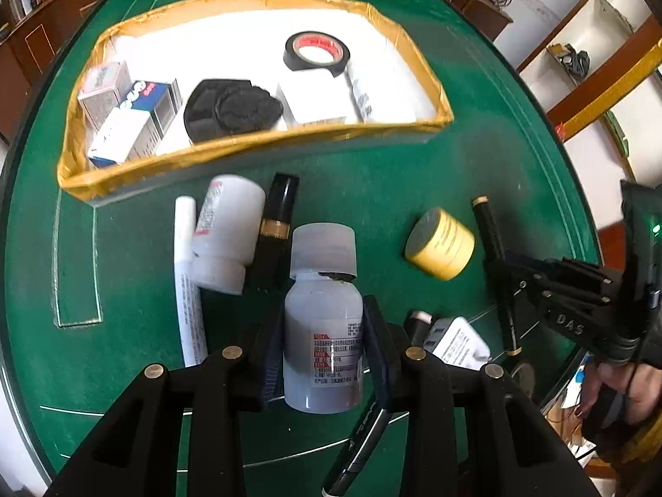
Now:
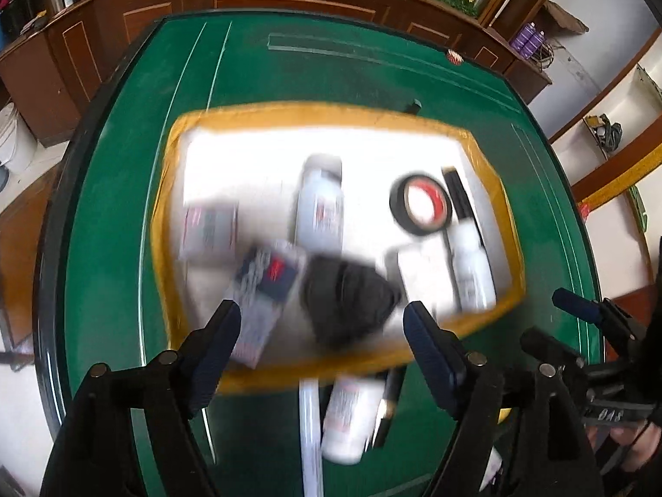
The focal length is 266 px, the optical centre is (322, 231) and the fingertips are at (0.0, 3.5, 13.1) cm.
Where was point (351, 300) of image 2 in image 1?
[229, 108]
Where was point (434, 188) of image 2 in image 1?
[328, 40]
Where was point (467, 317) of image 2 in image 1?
[367, 125]
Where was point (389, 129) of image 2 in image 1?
[282, 8]
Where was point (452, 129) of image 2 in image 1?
[347, 1]
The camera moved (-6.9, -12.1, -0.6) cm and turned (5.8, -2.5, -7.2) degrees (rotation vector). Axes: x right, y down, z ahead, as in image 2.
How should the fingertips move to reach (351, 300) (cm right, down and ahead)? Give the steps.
Match in image 1: (229, 108)
Lens distortion: too large to triangulate
Depth by eye ≈ 17.4 cm
Right of the camera = (x - centre x) × depth / focal length = (351 - 322) × 17.4 / 266 = 1.9 cm
Down from the camera = (y - centre y) × depth / focal length = (300 - 231) × 17.4 / 266 = 4.5 cm
From the fingertips = (right, down, depth) - fingertips = (1.9, 4.5, 17.4) - (0.0, 3.5, 13.1) = (1.9, 1.0, 4.3) cm
Would closing now pinch that exact spot? no
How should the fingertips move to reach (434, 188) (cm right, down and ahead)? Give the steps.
Match in image 1: (328, 40)
Lens distortion: too large to triangulate
Depth by eye ≈ 23.3 cm
Right of the camera ≈ 10.6 cm
Down from the camera ≈ -4.1 cm
From the fingertips = (right, down, depth) - fingertips = (10.6, -4.1, 23.3) - (0.0, 3.5, 13.1) = (10.6, -7.6, 10.2) cm
Would closing now pinch that exact spot? no
